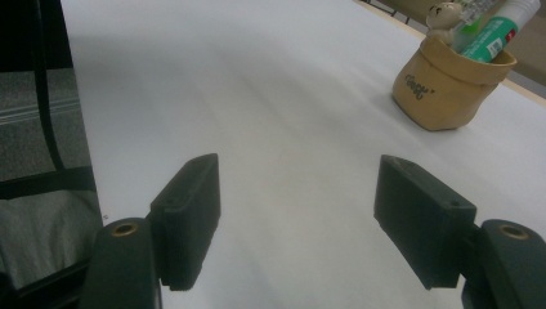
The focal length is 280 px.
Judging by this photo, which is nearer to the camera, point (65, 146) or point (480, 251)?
point (480, 251)

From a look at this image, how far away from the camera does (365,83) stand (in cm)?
33.4

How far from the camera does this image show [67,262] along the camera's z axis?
276mm

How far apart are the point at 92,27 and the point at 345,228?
0.356 metres

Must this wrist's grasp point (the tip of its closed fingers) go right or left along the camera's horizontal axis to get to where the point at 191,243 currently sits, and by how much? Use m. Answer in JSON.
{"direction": "left", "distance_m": 0.029}

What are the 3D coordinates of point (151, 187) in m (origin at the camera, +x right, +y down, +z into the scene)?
(-0.081, 0.022, 0.187)

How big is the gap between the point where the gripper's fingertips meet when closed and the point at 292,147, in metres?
0.124

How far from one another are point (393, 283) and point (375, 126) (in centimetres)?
15.4

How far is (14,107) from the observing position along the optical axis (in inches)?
43.29

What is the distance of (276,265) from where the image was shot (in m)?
0.163

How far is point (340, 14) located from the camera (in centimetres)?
49.3

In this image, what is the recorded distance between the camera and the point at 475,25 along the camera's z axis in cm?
25.0

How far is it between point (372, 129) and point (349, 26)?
26.8 cm

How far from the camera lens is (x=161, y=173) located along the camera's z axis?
7.73 inches

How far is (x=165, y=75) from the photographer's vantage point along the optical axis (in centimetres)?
28.2

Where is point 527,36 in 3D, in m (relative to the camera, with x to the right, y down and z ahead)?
(1.121, -0.519, 1.226)

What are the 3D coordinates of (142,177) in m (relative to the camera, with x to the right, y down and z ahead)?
(-0.089, 0.015, 0.192)

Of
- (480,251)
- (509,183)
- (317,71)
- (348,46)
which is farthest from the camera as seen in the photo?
(348,46)

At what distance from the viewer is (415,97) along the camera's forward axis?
0.910 feet

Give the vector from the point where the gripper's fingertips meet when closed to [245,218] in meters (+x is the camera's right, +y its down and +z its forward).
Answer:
(-0.026, 0.035, 0.069)

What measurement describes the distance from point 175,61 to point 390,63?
0.281m

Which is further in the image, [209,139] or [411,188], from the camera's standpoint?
[209,139]

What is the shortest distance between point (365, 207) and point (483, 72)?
0.156 m

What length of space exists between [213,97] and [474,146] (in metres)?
0.262

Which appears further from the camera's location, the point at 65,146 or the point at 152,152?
the point at 65,146

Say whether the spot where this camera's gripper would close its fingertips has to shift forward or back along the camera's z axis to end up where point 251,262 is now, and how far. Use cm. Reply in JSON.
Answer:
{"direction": "forward", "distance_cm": 5.0}

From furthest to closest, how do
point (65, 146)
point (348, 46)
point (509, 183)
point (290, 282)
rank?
1. point (65, 146)
2. point (348, 46)
3. point (509, 183)
4. point (290, 282)
